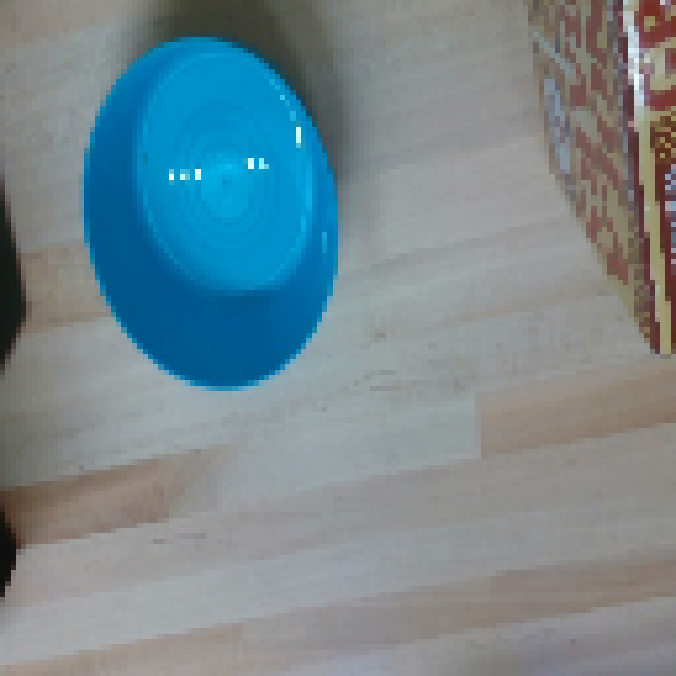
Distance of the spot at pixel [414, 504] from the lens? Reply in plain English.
Approximately 40.7 cm.
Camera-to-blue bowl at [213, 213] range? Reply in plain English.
It's 35.9 cm away.
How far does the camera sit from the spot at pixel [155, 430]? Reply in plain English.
The camera is 39.7 cm from the spot at pixel [155, 430].
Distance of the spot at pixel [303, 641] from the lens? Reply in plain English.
The spot at pixel [303, 641] sits about 44.7 cm away.
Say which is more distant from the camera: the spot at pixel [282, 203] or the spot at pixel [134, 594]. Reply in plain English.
It would be the spot at pixel [134, 594].
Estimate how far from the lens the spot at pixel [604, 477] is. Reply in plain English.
Approximately 39.8 cm.
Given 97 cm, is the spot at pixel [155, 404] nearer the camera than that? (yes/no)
Yes.
